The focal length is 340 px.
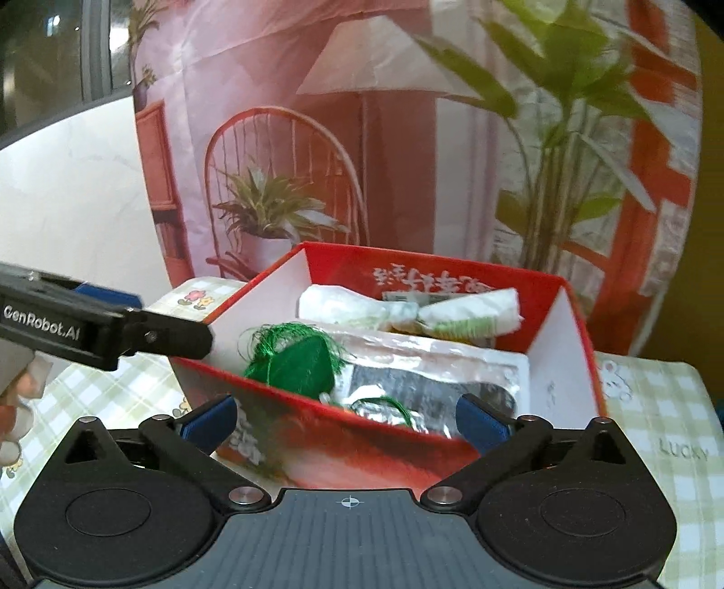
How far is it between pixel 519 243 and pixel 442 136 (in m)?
0.197

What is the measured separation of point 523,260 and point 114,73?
1.422 m

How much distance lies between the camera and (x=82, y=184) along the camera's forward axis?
77.4 cm

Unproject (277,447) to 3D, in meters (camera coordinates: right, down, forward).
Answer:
(-0.053, 0.096, 0.233)

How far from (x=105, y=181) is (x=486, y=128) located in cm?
109.6

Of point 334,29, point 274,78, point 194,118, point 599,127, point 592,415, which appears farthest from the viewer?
point 194,118

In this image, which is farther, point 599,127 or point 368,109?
point 368,109

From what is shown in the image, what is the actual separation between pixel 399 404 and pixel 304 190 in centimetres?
42.3

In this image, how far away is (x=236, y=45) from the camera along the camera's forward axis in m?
0.462

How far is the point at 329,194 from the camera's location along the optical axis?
0.538 m

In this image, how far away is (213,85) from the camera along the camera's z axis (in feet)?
1.752

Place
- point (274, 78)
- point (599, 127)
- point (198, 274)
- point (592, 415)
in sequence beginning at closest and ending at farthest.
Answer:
point (592, 415) < point (599, 127) < point (274, 78) < point (198, 274)

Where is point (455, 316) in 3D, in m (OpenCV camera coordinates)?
(0.106, -0.001, 0.322)

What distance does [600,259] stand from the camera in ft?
1.292

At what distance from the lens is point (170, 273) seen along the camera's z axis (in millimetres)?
967

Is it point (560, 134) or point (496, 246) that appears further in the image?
point (496, 246)

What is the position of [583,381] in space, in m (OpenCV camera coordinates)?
(0.169, 0.046, 0.196)

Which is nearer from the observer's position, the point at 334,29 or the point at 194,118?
the point at 334,29

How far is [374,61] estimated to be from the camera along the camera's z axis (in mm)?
384

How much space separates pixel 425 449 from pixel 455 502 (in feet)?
0.400

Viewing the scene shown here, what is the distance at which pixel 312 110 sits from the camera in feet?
1.534

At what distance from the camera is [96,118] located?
717 millimetres

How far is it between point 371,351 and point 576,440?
259 mm
